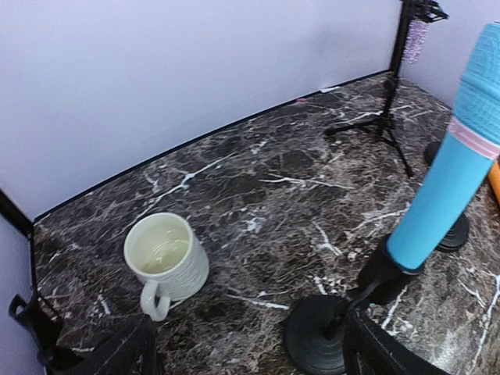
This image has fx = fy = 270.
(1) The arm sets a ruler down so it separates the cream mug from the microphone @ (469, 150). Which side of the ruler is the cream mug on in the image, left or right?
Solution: left
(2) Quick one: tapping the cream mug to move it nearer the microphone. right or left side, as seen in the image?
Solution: left
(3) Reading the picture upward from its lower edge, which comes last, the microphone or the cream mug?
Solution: the microphone
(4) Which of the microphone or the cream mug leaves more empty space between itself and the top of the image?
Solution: the cream mug
